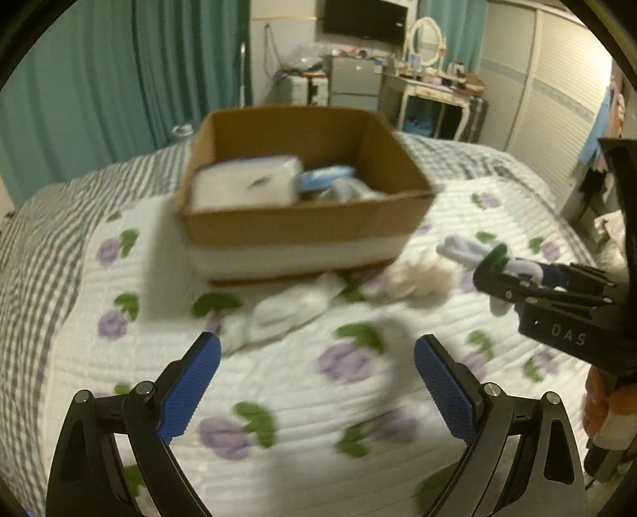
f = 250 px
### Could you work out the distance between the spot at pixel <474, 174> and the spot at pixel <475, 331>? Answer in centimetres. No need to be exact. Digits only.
35

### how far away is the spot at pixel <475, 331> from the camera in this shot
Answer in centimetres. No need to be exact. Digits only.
22

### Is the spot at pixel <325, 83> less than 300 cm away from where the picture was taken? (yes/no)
yes

